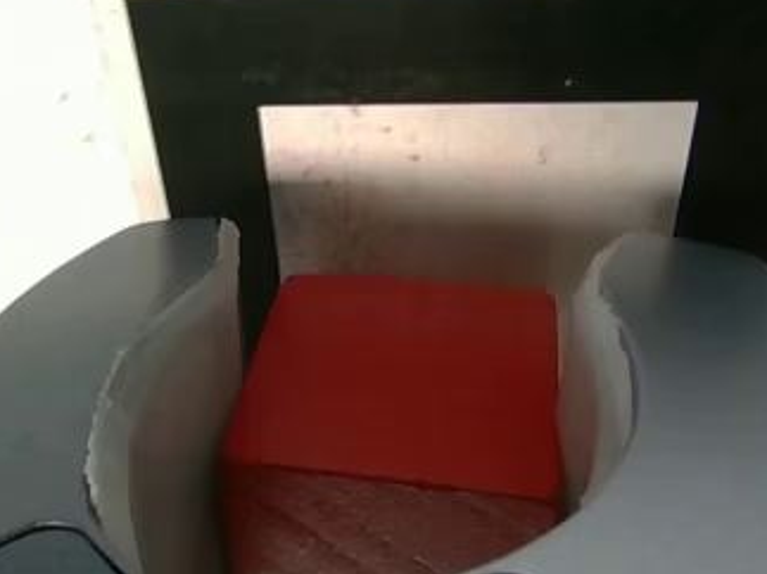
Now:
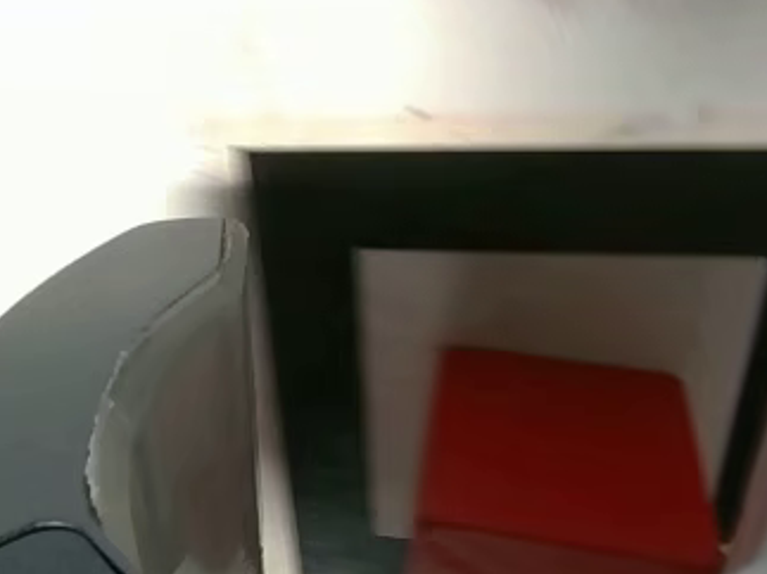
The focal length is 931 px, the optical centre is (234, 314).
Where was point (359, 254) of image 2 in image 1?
[264, 116]
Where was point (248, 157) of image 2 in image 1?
[127, 1]
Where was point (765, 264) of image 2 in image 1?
[693, 108]
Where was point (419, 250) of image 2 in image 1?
[321, 105]
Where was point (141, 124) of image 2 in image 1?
out of view
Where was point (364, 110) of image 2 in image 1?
out of view
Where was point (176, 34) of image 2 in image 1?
out of view
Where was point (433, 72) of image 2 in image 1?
out of view
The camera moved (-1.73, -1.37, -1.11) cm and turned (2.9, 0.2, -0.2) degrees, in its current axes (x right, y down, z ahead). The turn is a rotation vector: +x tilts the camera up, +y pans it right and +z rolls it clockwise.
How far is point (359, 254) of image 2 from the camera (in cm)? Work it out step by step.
Same point in image 1: (264, 116)
Lens distortion: small
Without the rotation = (264, 116) rotated by (-2.9, -0.2, 0.2) degrees = (261, 165)
Shift in x = 261 - 359 = -98 px
Pixels from centre = 261 - 234 = 27 px
Depth = (focal length × move right - pixels from centre × move ahead) / shift = (931 × (-1.73) - 27 × (-1.11)) / (-98) = (-1610.63 - (-29.97)) / (-98) = -1580.66 / (-98) = 16.1 cm
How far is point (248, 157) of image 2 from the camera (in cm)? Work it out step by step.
Same point in image 1: (127, 1)
Lens distortion: small
Without the rotation = (127, 1) rotated by (-2.9, -0.2, 0.2) degrees = (126, 52)
Shift in x = 126 - 248 = -122 px
Pixels from centre = 126 - 234 = -108 px
Depth = (focal length × move right - pixels from centre × move ahead) / shift = (931 × (-1.73) - (-108) × (-1.11)) / (-122) = (-1610.63 - 119.88) / (-122) = -1730.51 / (-122) = 14.2 cm
